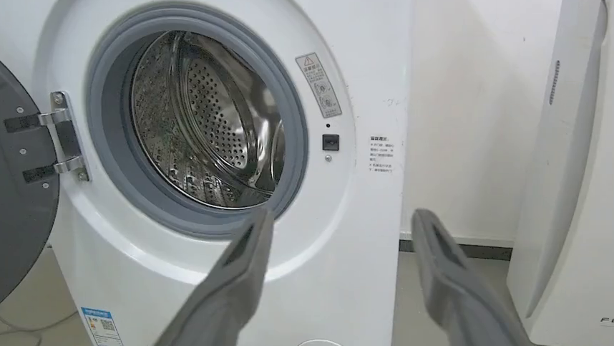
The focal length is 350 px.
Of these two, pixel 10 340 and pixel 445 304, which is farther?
pixel 10 340

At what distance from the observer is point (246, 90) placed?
2.755 feet

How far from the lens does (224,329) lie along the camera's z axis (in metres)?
0.076

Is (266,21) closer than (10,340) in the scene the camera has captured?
Yes

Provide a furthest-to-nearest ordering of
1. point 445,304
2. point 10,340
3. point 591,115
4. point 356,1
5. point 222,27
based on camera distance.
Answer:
point 10,340 > point 591,115 > point 222,27 > point 356,1 > point 445,304

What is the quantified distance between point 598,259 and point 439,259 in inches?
27.05

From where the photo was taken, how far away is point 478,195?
0.924 metres

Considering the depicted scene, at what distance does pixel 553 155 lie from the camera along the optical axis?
0.615 metres

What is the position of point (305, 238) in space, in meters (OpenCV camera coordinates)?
(0.000, 0.098, 0.527)

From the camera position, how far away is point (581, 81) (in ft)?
1.713

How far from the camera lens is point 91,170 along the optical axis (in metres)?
0.586

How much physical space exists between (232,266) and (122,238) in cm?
60.7

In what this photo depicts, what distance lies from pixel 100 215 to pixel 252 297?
618 mm

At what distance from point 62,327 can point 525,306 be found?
106.8cm

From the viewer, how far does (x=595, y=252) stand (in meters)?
0.556

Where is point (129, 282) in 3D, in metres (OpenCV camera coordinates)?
(-0.310, 0.193, 0.628)

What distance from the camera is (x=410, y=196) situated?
0.972 meters

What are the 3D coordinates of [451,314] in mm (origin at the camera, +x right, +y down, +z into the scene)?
(34, 33, 77)

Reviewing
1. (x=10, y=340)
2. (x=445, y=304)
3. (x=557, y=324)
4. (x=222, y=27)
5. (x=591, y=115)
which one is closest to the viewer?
(x=445, y=304)

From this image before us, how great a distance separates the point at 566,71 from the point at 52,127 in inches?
32.43

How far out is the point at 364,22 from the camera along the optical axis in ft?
1.292

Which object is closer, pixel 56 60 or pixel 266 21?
pixel 266 21

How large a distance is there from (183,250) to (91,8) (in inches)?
14.45
